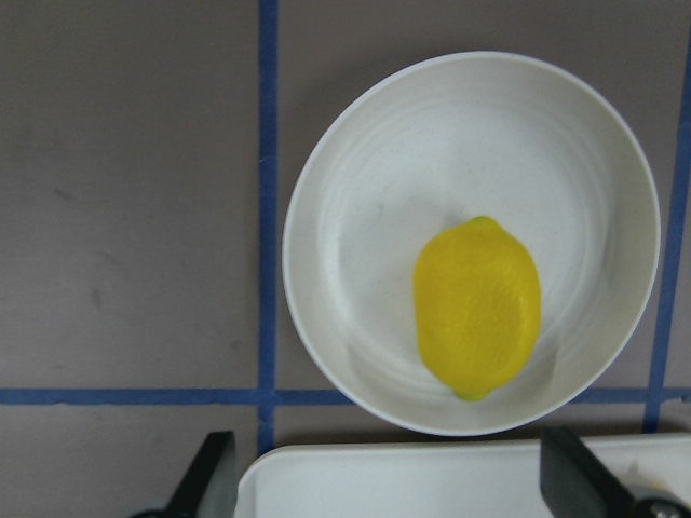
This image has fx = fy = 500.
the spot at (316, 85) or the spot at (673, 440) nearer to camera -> The spot at (316, 85)
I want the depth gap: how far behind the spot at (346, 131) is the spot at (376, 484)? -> 5.1 cm
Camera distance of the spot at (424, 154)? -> 26.9 cm
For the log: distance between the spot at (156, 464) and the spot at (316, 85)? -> 23.5 cm
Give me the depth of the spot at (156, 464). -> 29.5 cm
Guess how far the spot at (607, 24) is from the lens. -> 26.7 cm
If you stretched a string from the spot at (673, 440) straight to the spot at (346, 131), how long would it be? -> 27.4 cm
